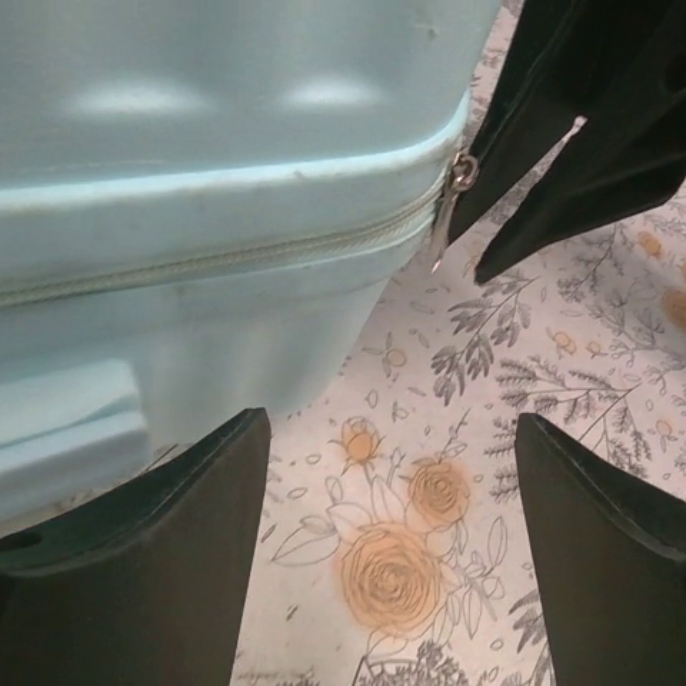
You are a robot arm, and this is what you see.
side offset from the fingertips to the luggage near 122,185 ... 4.2 cm to the left.
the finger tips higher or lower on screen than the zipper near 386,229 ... Lower.
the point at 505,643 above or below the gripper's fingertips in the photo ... Below.
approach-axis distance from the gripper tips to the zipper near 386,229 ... 2.7 cm.
